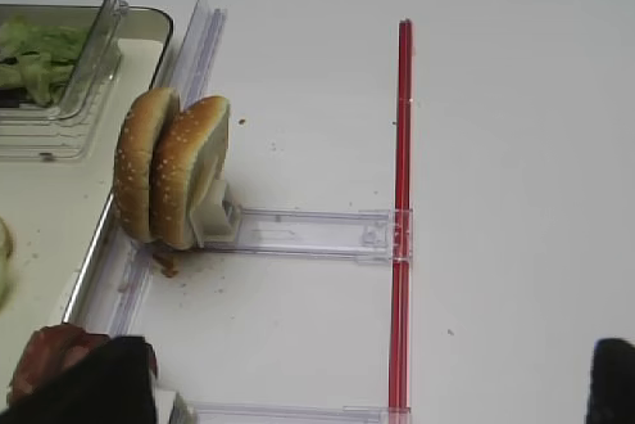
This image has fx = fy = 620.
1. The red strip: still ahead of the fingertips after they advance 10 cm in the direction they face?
yes
